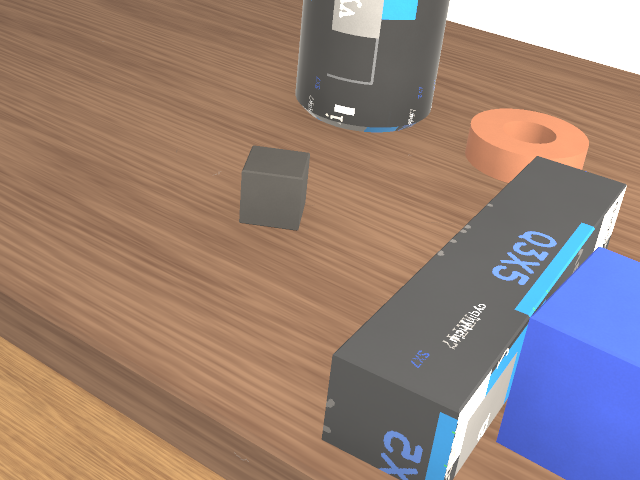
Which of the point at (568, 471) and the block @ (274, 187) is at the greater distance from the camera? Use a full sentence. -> Seen from the camera, of the point at (568, 471) and the block @ (274, 187) the further one is the block @ (274, 187).
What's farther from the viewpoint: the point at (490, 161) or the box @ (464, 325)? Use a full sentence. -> In terms of distance to the camera, between the point at (490, 161) and the box @ (464, 325) the larger belongs to the point at (490, 161).
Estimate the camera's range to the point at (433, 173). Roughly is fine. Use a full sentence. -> The z-distance from the camera to the point at (433, 173) is 50 centimeters.
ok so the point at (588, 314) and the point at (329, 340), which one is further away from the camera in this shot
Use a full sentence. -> From the camera's viewpoint, the farther of the point at (588, 314) and the point at (329, 340) is the point at (329, 340).
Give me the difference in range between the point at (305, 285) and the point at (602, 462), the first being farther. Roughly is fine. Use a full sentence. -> The front-to-back separation from the point at (602, 462) back to the point at (305, 285) is 10 centimeters.
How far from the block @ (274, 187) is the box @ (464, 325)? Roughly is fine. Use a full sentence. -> In the real scene, the box @ (464, 325) and the block @ (274, 187) are separated by 14 centimeters, point to point.
